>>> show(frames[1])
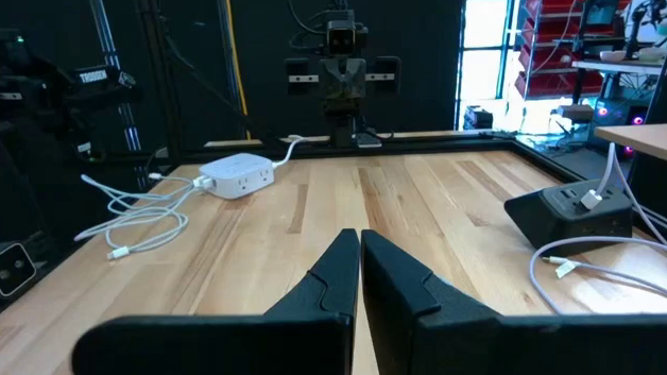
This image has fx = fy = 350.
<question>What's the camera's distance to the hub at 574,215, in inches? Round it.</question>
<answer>14 in</answer>
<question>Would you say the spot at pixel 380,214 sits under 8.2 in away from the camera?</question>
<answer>no</answer>
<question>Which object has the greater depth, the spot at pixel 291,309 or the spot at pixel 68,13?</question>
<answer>the spot at pixel 68,13</answer>
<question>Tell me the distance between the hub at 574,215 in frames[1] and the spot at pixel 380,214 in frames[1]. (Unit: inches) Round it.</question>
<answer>9 in</answer>
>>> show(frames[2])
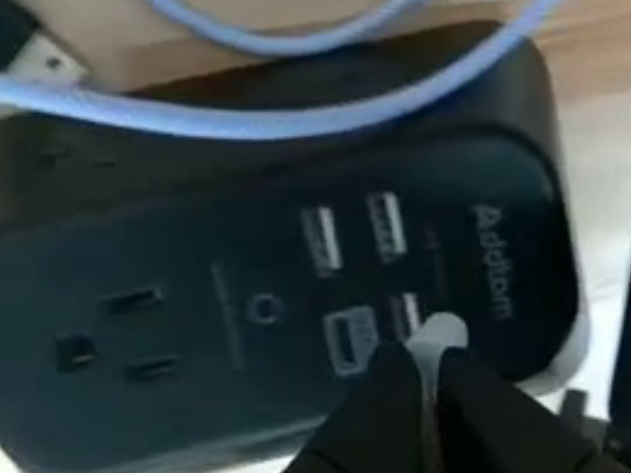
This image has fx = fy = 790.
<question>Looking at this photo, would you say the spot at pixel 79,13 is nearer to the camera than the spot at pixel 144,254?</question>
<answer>no</answer>
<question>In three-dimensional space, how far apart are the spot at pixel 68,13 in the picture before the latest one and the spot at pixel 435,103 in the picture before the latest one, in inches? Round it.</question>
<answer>65 in</answer>
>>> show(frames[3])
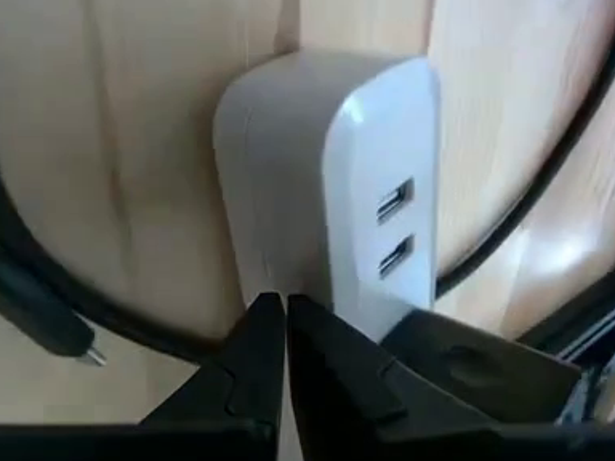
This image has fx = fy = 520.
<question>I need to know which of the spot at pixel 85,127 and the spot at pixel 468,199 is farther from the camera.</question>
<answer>the spot at pixel 468,199</answer>
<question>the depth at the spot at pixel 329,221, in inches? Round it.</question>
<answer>4 in</answer>
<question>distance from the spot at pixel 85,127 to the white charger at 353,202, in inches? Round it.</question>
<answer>2 in</answer>
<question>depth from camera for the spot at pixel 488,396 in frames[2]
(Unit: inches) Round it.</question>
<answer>3 in</answer>
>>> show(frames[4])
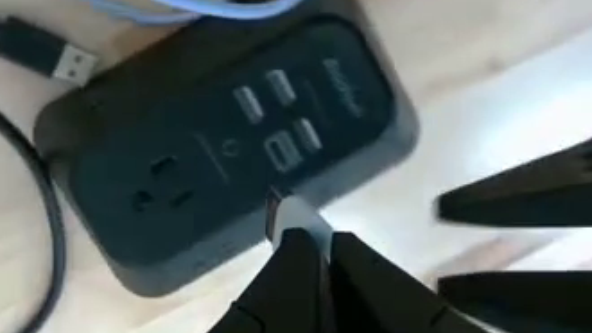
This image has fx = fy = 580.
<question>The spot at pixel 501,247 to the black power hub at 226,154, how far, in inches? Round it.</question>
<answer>9 in</answer>
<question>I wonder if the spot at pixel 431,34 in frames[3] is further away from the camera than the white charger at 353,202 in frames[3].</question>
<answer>yes</answer>
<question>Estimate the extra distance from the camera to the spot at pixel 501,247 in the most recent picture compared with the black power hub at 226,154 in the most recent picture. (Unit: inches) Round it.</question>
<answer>7 in</answer>
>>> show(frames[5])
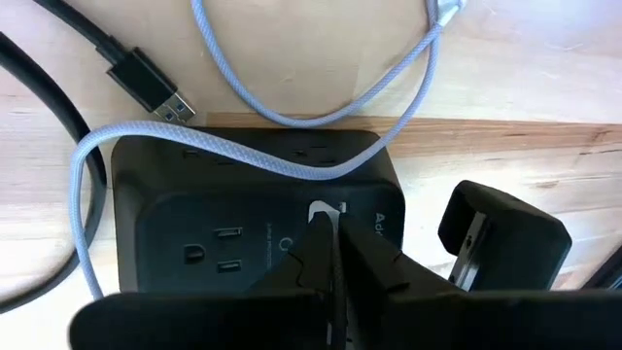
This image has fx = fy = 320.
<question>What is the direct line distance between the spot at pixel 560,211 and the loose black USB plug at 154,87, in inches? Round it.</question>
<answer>13 in</answer>
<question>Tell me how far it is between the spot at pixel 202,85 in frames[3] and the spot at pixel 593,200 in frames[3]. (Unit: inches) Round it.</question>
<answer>10 in</answer>
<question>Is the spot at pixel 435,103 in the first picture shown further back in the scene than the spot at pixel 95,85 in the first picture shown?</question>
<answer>yes</answer>
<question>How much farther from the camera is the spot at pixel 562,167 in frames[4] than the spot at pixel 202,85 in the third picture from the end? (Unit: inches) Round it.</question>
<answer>2 in</answer>
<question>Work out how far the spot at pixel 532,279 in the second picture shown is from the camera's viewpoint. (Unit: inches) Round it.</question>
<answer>6 in</answer>
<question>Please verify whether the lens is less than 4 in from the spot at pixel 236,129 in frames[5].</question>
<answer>no</answer>
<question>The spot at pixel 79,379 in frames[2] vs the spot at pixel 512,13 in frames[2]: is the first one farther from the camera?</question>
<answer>no</answer>
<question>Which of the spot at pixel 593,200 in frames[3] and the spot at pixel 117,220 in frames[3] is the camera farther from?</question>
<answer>the spot at pixel 593,200 in frames[3]</answer>
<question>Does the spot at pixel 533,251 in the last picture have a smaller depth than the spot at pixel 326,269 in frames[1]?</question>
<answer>no</answer>
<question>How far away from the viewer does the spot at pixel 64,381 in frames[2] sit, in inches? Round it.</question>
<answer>6 in</answer>
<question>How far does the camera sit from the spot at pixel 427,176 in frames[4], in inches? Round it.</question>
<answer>12 in</answer>
